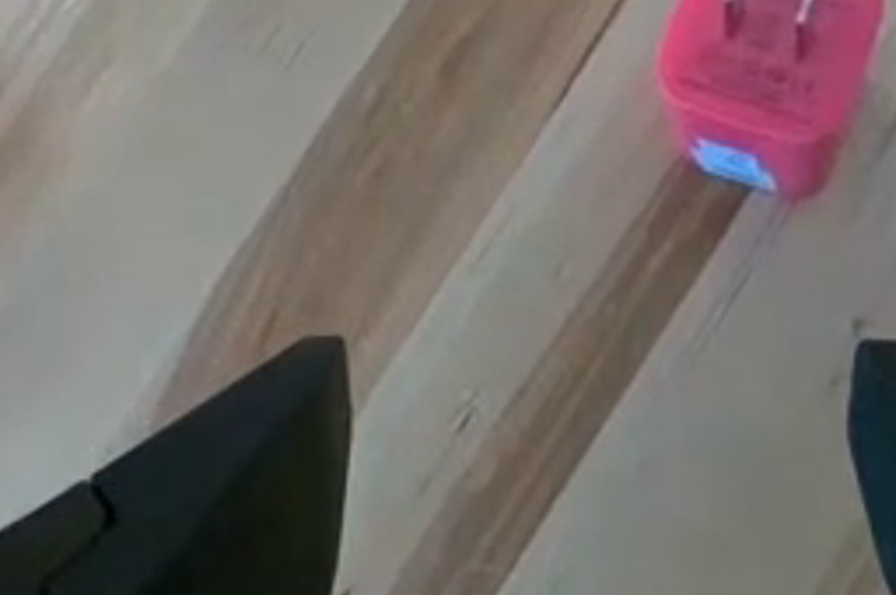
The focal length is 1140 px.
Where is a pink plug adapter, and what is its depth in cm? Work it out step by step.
Location: (768, 68)
Opposite edges: (663, 32), (864, 93)
Span in pixels = √((864 − 663)² + (93 − 32)²) = 210 px
True span ≈ 3.5 cm
Distance = focal length × true span / span in pixels = 1140 × 3.5 / 210 = 19.0 cm
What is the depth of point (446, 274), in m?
0.238
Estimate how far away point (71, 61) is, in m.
0.275
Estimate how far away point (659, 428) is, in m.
0.220
